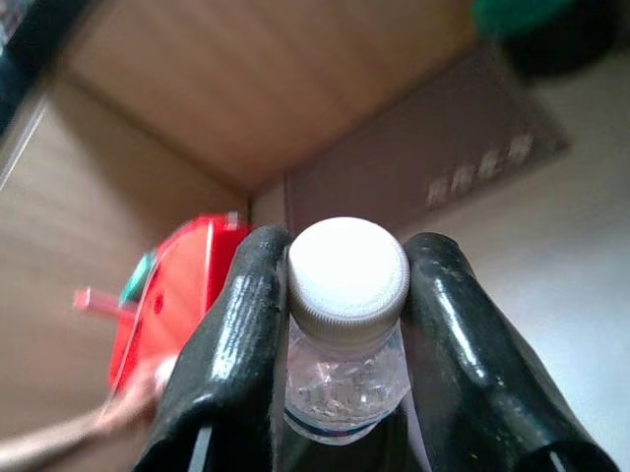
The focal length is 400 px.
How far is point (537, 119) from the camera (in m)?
0.905
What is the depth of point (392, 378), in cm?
10.5
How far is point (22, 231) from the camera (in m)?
0.888
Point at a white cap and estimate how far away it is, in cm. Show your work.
Position in the image: (348, 265)
Endpoints: (348, 217), (348, 347)
Apparent span = 347 - 217 = 130 px
True span ≈ 3.0 cm
Depth = focal length · true span / apparent span = 400 · 3.0 / 130 = 9.2 cm
